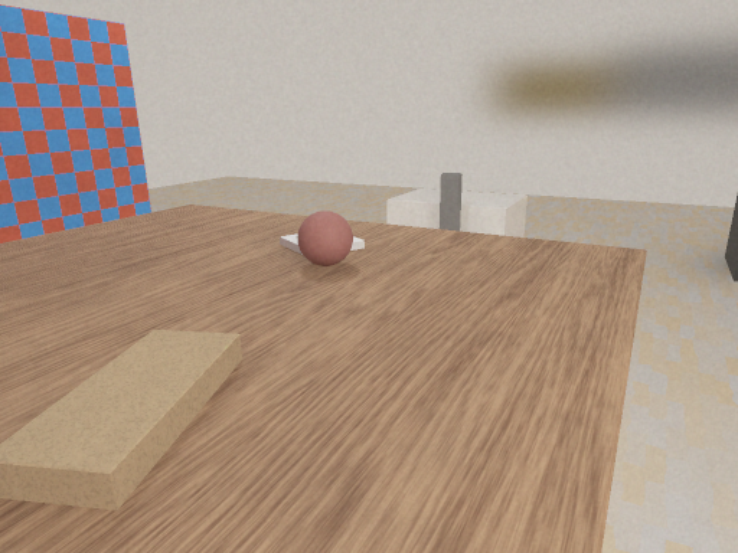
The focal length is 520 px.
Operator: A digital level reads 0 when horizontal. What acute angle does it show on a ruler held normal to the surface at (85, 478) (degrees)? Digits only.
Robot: 1
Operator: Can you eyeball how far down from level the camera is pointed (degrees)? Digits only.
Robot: 18
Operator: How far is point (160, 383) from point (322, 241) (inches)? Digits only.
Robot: 10.5
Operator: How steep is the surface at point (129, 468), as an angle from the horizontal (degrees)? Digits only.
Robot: 90
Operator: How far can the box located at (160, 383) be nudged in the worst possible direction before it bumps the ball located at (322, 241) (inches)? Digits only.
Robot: 7.7
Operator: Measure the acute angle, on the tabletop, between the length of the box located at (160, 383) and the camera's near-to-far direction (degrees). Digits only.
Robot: 9
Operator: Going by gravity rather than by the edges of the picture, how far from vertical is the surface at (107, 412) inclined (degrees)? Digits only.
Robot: 90
